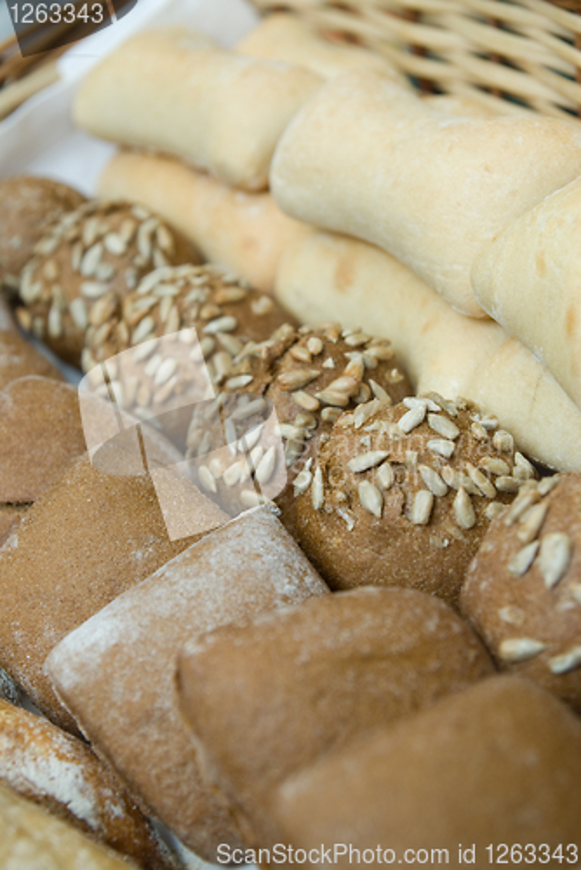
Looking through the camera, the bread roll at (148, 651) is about 28.6 centimeters away.
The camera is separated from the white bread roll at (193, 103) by 43.6 centimeters.
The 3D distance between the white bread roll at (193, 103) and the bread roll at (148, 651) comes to 23.8 centimeters.
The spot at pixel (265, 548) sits 30.8 centimeters from the camera.
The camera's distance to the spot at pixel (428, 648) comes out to 26.1 centimeters.
